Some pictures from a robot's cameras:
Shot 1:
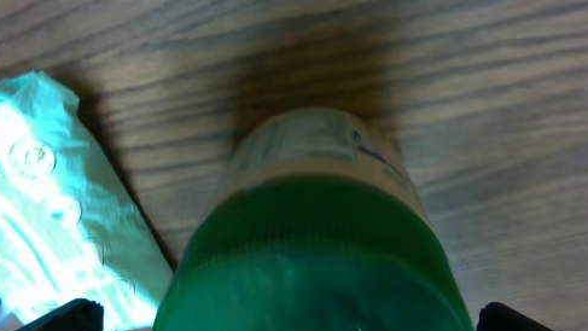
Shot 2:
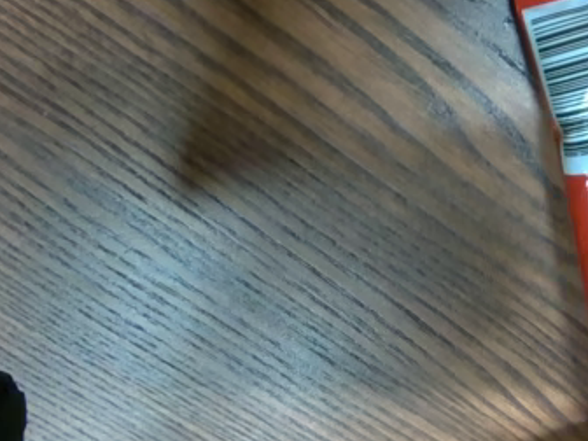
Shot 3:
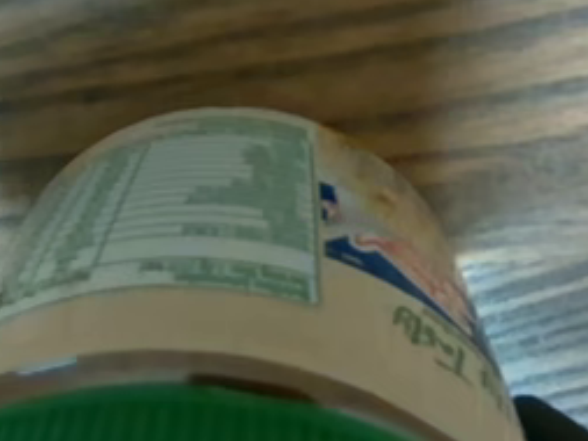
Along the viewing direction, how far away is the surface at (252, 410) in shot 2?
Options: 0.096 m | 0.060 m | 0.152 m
0.152 m
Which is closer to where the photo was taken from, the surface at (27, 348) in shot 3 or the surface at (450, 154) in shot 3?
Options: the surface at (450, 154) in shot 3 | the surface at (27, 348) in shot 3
the surface at (27, 348) in shot 3
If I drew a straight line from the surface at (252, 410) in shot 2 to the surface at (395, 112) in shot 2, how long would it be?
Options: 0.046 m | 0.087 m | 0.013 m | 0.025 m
0.087 m
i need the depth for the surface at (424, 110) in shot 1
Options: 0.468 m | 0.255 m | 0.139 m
0.139 m
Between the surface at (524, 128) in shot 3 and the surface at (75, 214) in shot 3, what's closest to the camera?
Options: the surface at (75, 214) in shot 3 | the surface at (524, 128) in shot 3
the surface at (75, 214) in shot 3
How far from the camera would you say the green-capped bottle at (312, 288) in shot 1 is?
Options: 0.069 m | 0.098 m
0.069 m
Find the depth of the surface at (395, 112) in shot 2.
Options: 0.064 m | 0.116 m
0.116 m
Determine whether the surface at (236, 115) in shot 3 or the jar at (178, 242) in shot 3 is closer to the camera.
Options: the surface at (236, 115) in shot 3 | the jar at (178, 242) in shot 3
the jar at (178, 242) in shot 3
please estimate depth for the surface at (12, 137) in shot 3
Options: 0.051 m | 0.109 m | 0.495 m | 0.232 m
0.109 m
